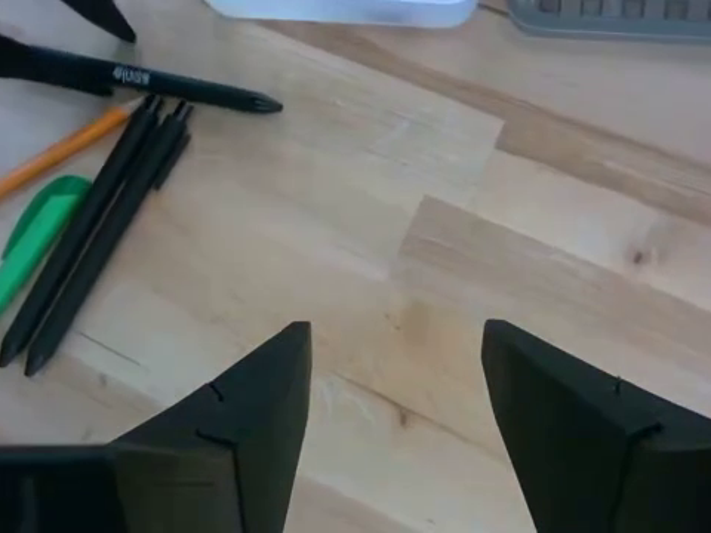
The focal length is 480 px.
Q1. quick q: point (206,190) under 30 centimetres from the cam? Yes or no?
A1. yes

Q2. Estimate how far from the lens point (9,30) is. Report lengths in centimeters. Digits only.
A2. 24.5

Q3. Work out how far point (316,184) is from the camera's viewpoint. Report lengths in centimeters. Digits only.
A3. 22.1

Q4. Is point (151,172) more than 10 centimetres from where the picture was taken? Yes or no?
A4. yes

